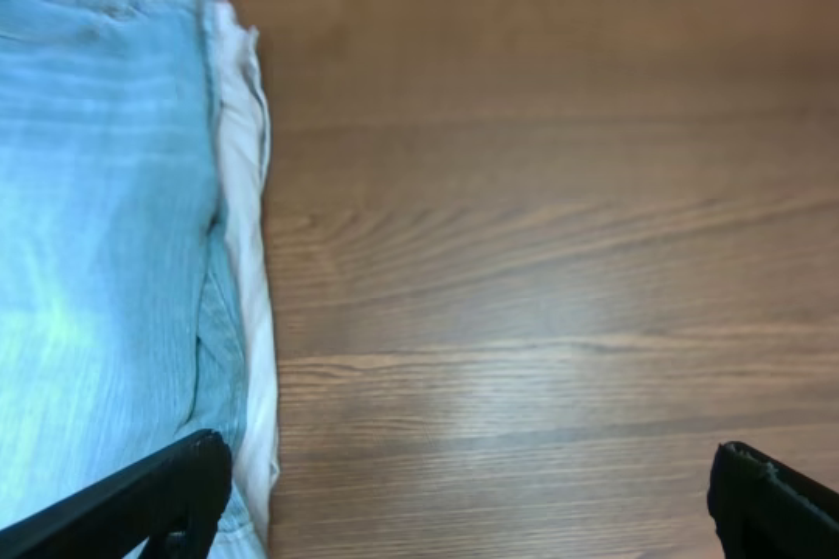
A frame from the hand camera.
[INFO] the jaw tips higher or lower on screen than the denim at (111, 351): lower
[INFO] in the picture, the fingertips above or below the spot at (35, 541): above
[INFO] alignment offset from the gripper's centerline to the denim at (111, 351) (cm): left 25.5, down 12.7
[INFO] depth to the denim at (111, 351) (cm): 35.1
